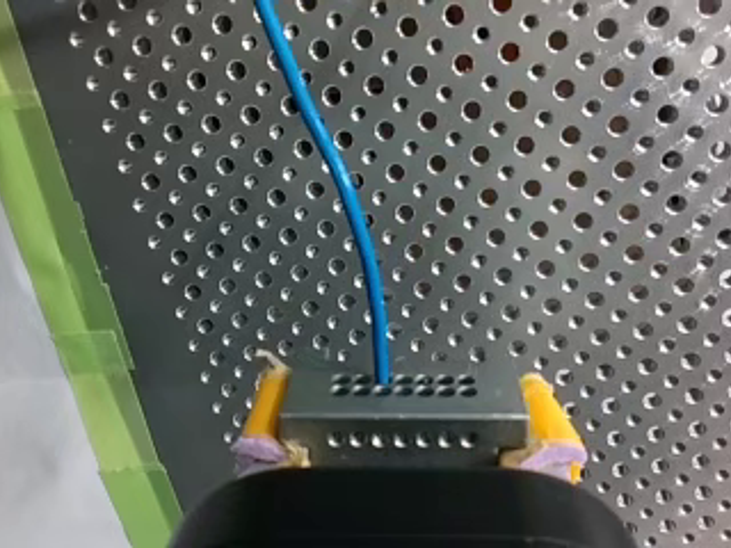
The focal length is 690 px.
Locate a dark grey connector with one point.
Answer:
[400,416]

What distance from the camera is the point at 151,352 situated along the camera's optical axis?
0.384 meters

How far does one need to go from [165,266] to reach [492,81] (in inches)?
7.40

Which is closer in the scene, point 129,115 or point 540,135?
point 540,135

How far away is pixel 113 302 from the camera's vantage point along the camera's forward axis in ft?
1.234

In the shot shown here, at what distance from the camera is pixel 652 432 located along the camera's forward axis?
0.350 m

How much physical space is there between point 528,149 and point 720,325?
0.408ft

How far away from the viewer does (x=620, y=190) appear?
0.305 m

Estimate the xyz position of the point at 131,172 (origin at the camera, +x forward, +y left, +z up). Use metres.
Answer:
(0.346, 0.115, 0.050)

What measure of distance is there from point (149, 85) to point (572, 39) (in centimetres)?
19.1

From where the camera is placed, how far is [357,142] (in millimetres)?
319

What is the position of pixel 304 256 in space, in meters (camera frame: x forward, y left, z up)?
(0.345, 0.030, 0.009)

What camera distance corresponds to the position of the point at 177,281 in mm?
364

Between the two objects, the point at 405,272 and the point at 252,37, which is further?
the point at 405,272

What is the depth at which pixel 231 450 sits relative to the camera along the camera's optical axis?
0.399 m

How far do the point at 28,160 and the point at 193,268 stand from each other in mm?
95

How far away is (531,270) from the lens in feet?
1.071
